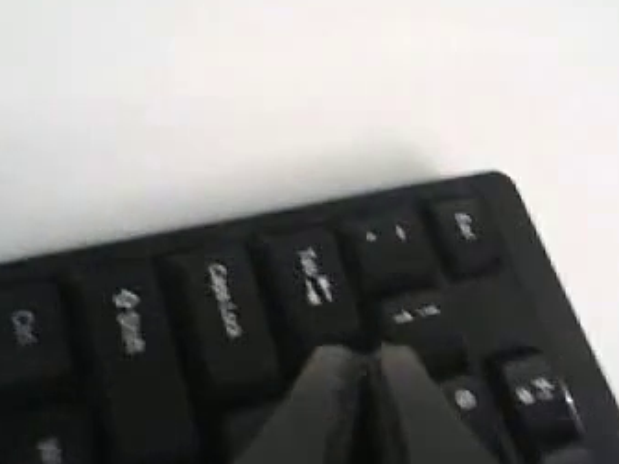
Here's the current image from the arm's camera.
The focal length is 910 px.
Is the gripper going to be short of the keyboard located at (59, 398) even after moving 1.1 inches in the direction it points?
Yes
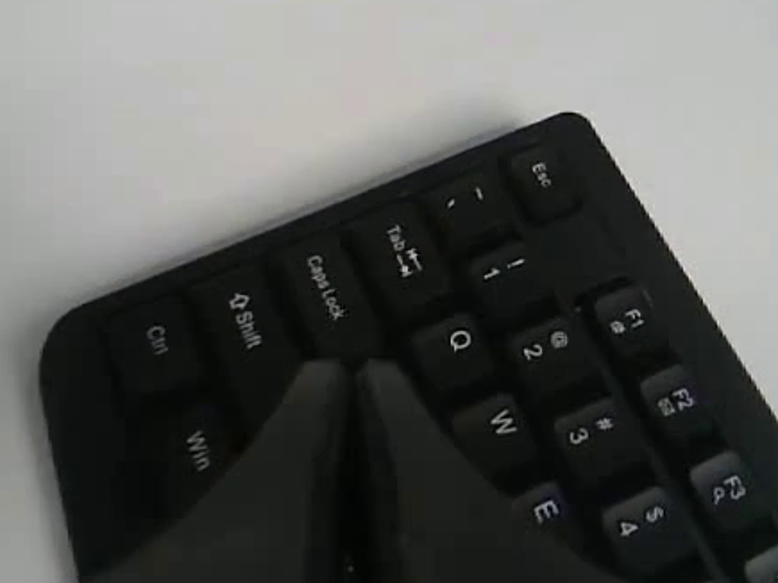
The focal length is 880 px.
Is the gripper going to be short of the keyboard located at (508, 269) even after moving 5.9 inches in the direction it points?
No
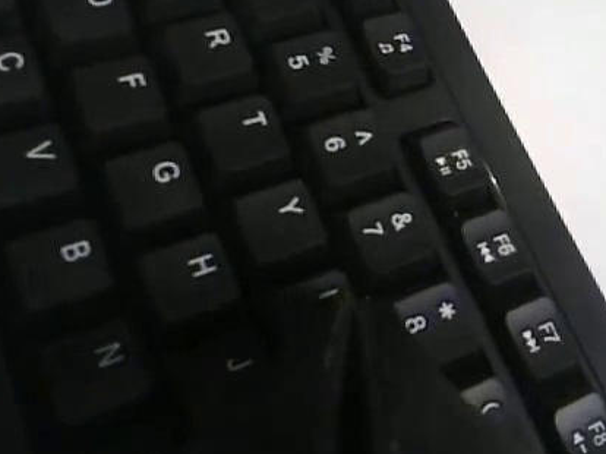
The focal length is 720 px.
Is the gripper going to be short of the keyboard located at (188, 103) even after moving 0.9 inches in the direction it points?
Yes
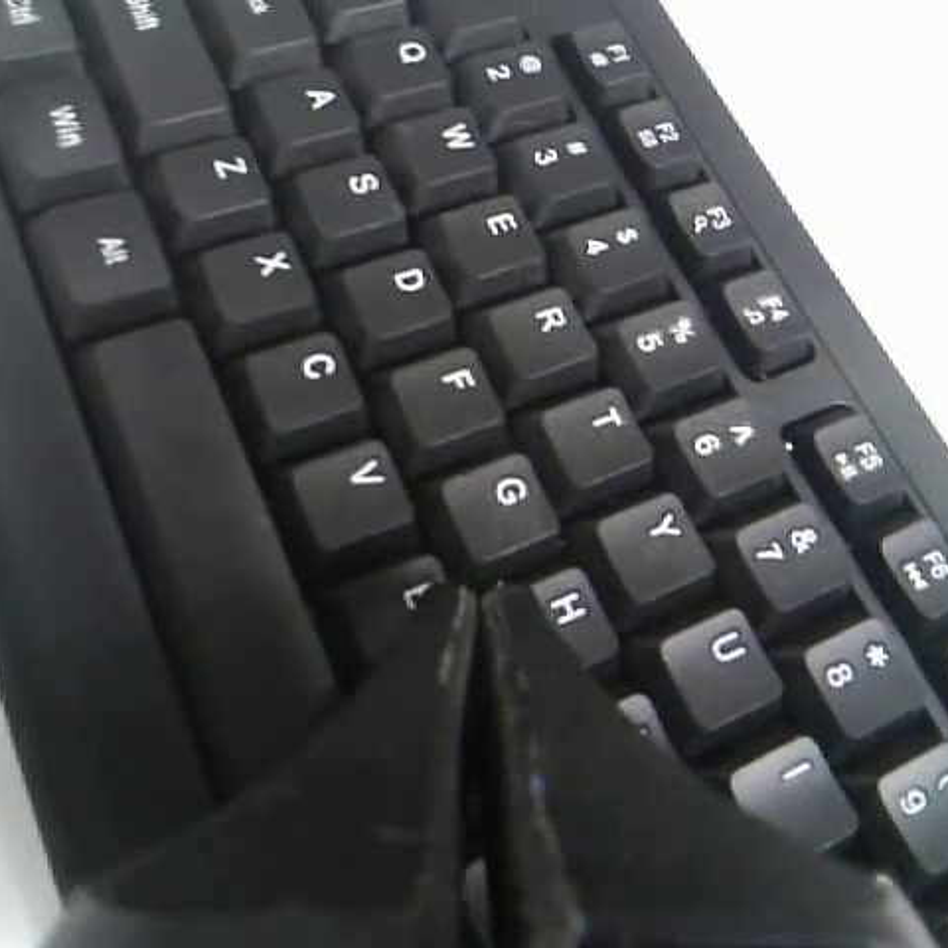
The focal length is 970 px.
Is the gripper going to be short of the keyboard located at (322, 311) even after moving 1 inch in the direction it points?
Yes
